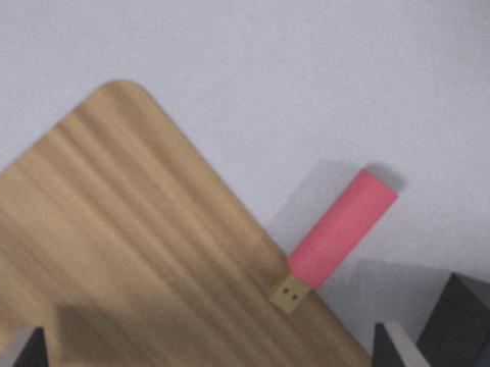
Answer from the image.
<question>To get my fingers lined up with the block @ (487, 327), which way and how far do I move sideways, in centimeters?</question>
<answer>Right 7.6 centimeters</answer>
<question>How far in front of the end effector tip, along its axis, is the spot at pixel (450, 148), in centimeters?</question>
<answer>Roughly 1.4 centimeters</answer>
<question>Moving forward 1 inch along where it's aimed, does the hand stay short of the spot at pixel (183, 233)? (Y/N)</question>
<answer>N</answer>
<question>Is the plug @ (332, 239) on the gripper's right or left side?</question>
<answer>Right</answer>
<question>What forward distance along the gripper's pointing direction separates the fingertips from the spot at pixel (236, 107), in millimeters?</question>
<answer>Roughly 15 millimeters</answer>
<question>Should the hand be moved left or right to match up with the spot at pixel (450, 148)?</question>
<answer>Right</answer>
